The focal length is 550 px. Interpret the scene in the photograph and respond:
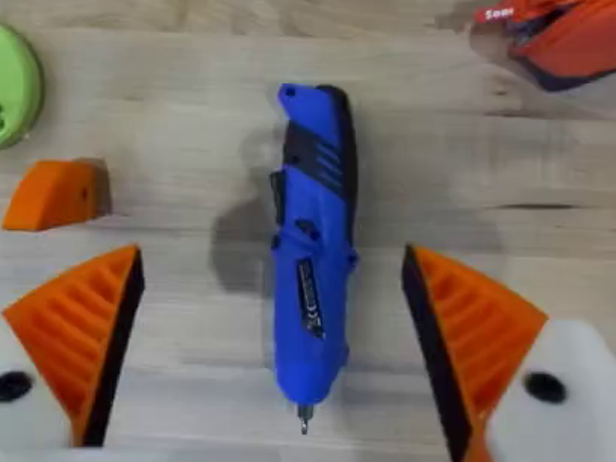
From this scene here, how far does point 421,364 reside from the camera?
391 mm

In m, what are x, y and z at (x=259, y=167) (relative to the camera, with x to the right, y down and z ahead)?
(-0.033, -0.043, 0.373)

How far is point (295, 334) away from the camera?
342 millimetres

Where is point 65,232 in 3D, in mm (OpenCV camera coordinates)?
(-168, 1, 373)

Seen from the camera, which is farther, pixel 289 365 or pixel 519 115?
pixel 519 115

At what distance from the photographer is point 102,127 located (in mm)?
367

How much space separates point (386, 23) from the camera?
366 millimetres

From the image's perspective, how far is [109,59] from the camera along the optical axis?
36.3cm

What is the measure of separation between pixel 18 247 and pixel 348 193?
23.1 centimetres

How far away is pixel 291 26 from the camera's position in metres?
0.364

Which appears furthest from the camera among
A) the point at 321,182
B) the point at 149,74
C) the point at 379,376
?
the point at 379,376

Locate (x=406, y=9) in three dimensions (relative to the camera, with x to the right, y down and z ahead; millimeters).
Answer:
(63, -143, 366)

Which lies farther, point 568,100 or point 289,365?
point 568,100

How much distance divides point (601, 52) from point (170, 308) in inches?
12.06

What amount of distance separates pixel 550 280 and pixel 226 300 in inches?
8.72

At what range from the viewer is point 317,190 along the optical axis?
339 mm

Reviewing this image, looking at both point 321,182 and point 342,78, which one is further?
point 342,78

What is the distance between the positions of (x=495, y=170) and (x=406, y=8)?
0.398 feet

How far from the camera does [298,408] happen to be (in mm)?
368

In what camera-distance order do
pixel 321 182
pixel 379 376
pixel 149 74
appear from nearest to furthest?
pixel 321 182 < pixel 149 74 < pixel 379 376

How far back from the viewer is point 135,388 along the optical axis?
1.268 ft

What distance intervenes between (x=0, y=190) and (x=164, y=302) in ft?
0.448

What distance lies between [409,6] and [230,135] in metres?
0.143
